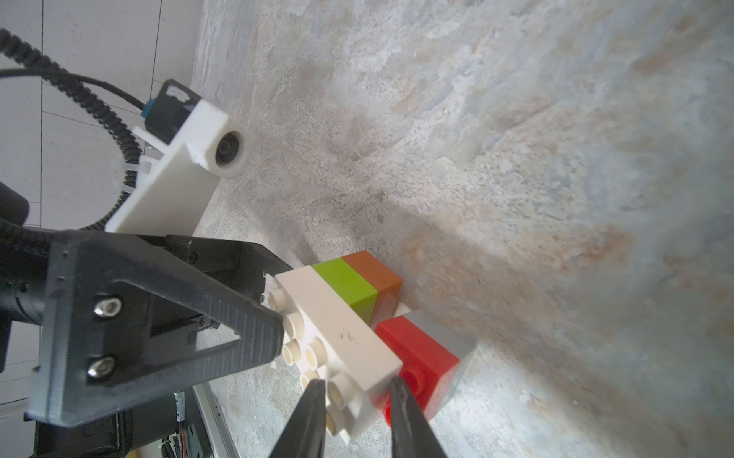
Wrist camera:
### What's the range from the camera to the surface at (604, 270) in cm?
around 9.3 cm

### By what amount is the surface at (460, 423) deeper than the surface at (389, 334) in cm?
around 2.1 cm

### Which of the surface at (499, 40) and the surface at (344, 233) is at the front, depth-wise?
the surface at (499, 40)

### How far into the scene is the surface at (52, 320), counting from the camera in cm?
around 9.2 cm

### Let me check the distance from the surface at (499, 40) to the surface at (460, 423). In cm, please.
around 17.0 cm

